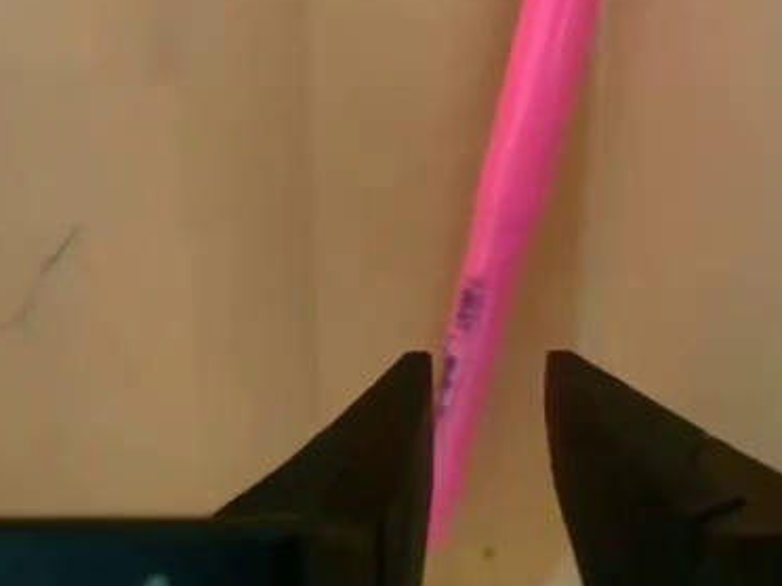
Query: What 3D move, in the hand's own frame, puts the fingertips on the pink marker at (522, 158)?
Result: 0.1in to the right, 1.4in up and 0.3in forward
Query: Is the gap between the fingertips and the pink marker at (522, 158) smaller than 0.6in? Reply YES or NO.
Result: NO
